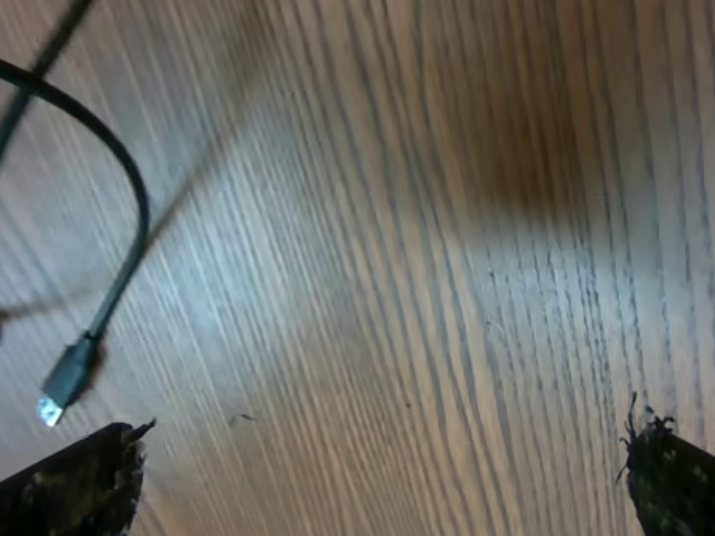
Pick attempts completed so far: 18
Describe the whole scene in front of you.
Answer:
I'm looking down at a brown wood-grain surface with patches of light and shadow on it. A dark cable curves in from the left and ends in a connector with a shiny metal tip. The dark, ragged tips of my gripper show at the lower left and lower right corners.
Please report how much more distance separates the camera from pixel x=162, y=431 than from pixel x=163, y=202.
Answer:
4.4 cm
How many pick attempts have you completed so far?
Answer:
18 pick attempts
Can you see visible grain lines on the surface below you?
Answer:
Yes, clear grain lines.
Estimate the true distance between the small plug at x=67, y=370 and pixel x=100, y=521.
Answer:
15.9 cm
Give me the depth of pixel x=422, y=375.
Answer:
18.8 cm
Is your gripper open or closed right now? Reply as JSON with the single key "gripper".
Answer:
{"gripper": "open"}
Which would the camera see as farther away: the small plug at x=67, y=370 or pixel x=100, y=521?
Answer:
the small plug at x=67, y=370
